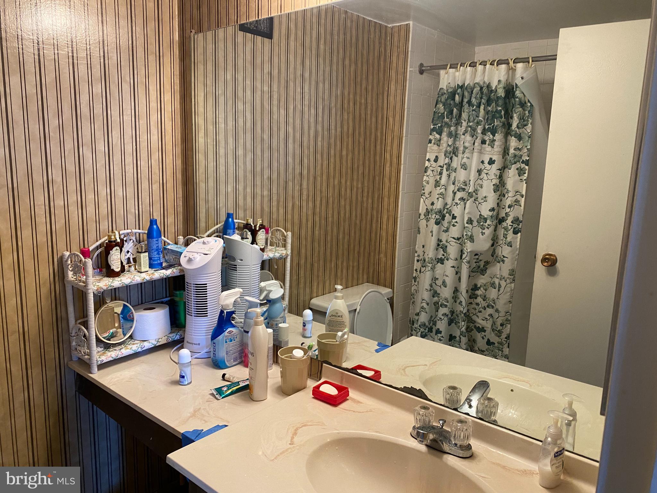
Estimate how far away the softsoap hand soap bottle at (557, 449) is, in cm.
109.8
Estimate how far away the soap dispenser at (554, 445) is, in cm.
109.8
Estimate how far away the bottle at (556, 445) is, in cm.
109.8
